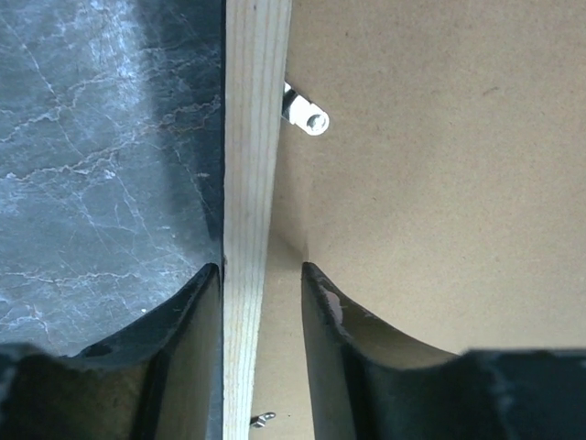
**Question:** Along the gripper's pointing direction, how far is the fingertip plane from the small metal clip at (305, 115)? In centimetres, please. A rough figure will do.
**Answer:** approx. 2 cm

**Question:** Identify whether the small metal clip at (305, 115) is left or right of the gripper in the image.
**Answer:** right

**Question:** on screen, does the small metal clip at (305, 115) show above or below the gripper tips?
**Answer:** above

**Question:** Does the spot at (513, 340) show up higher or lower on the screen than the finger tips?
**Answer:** lower

